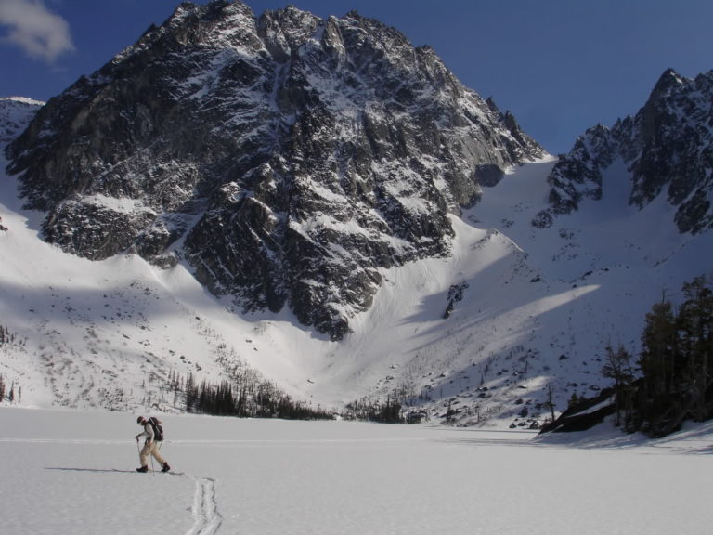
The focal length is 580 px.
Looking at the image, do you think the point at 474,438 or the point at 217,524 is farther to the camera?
the point at 474,438

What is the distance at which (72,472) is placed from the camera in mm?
23234

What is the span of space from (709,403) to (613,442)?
8912mm

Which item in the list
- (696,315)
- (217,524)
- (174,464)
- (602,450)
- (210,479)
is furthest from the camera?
(696,315)

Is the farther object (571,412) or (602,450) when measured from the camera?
(571,412)

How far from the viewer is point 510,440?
6956 centimetres

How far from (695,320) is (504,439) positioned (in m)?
26.2

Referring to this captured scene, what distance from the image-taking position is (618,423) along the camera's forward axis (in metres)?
59.2

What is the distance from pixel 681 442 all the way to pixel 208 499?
42.3m

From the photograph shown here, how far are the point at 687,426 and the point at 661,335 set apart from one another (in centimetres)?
946

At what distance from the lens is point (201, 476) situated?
23516 mm

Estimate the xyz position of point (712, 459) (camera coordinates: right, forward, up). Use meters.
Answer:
(21.33, 34.84, -11.49)

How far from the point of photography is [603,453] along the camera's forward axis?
4278cm

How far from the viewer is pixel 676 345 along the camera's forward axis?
58.9m

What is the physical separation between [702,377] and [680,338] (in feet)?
34.9

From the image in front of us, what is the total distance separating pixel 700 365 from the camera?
5553cm

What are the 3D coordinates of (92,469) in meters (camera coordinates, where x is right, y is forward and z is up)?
(-11.24, 24.75, -8.59)

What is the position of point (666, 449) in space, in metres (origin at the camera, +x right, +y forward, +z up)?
(23.48, 44.09, -13.76)

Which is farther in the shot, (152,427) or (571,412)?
(571,412)

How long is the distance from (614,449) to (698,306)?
19644mm

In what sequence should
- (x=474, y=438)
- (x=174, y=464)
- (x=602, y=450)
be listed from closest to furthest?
(x=174, y=464) → (x=602, y=450) → (x=474, y=438)

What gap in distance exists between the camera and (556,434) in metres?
65.4

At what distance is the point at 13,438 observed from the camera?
41750mm
